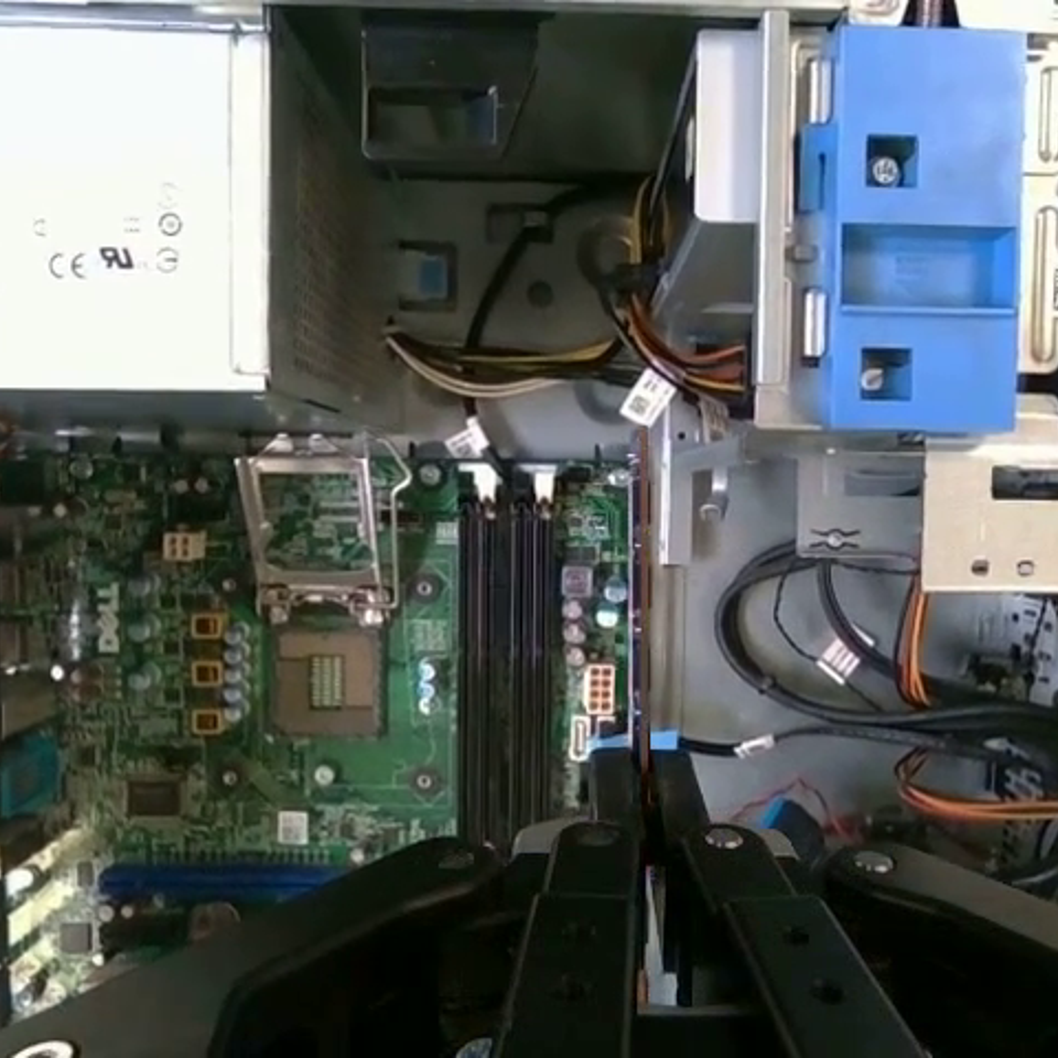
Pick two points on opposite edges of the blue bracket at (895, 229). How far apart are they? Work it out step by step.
True size: about 4.2 cm
Opposite edges: (815, 228), (1020, 233)
Apparent size = sqrt((1020 - 815)^2 + (233 - 228)^2) = 205 px
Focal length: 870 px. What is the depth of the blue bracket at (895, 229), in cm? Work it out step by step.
Depth = focal length * true size / apparent size = 870 * 4.2 / 205 = 17.8 cm
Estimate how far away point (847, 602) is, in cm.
34.4
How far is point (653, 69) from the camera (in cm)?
21.3
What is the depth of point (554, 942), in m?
0.089
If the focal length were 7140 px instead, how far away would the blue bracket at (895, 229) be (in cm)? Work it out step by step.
Depth = focal length * true size / apparent size = 7140 * 4.2 / 205 = 146.3 cm
